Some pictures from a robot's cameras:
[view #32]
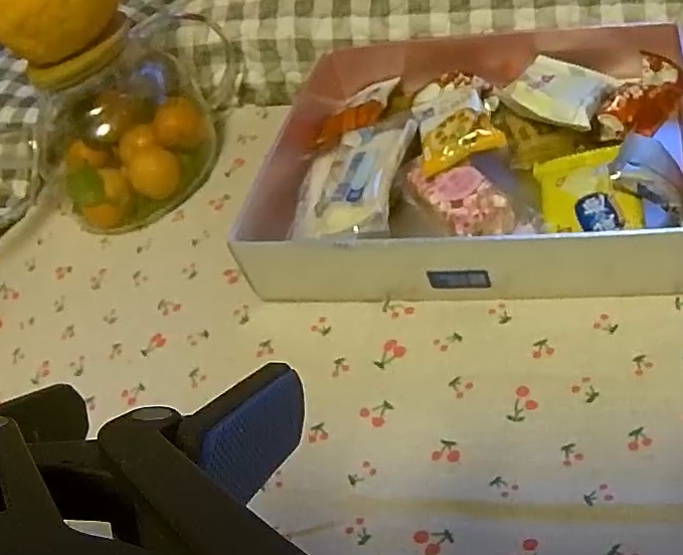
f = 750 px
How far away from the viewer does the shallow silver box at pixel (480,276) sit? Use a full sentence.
Along the camera's viewing axis, the shallow silver box at pixel (480,276) is 37.6 cm out.
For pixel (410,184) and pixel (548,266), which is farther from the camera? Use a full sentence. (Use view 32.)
Comparing pixel (548,266) and pixel (410,184), the more distant object is pixel (410,184).
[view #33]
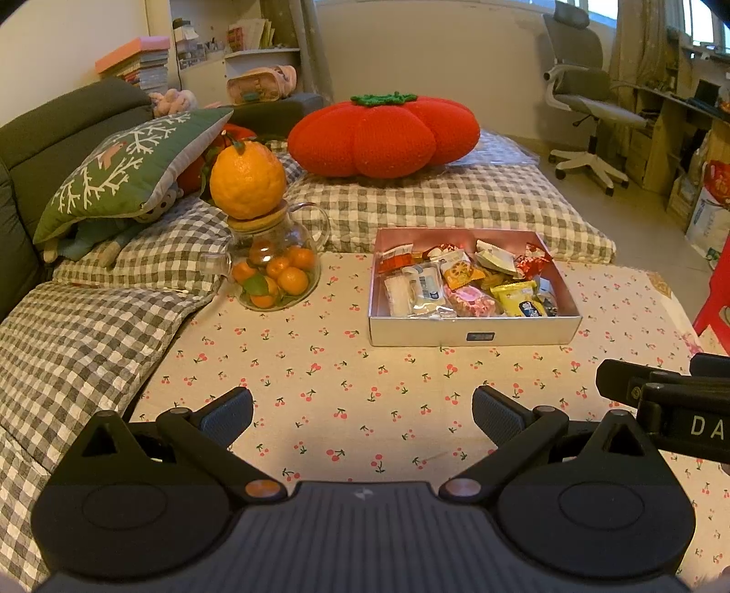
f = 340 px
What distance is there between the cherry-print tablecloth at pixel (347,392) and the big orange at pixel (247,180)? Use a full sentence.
The real-world distance between the cherry-print tablecloth at pixel (347,392) and the big orange at pixel (247,180) is approximately 26.3 cm.
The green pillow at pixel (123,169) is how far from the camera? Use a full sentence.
Along the camera's viewing axis, the green pillow at pixel (123,169) is 43.2 cm out.
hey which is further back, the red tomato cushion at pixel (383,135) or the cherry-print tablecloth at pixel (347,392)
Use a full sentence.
Checking the red tomato cushion at pixel (383,135) against the cherry-print tablecloth at pixel (347,392), the farther from the camera turns out to be the red tomato cushion.
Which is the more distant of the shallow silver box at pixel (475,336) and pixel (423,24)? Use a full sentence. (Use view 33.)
Looking at the shallow silver box at pixel (475,336) and pixel (423,24), the one further back is pixel (423,24).
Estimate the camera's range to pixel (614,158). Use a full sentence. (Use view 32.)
Pixel (614,158) lies at roughly 37.0 cm from the camera.
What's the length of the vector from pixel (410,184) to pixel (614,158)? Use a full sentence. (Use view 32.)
The actual distance between pixel (410,184) and pixel (614,158) is close to 12.0 cm.
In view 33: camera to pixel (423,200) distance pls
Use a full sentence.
Pixel (423,200) lies at roughly 52.6 cm from the camera.
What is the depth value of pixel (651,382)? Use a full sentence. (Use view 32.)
The distance from the camera to pixel (651,382) is 32.3 cm.
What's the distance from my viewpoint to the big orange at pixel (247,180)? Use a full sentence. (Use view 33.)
The estimated depth of the big orange at pixel (247,180) from the camera is 35.5 cm.
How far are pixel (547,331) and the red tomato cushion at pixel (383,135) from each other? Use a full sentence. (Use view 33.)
The distance separating pixel (547,331) and the red tomato cushion at pixel (383,135) is roughly 37.3 cm.
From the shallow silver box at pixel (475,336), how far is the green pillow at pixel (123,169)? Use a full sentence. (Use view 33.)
The segment joining the shallow silver box at pixel (475,336) and the green pillow at pixel (123,169) has a length of 59.7 cm.
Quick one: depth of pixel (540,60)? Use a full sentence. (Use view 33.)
Measured from the camera, pixel (540,60) is 154.0 cm away.
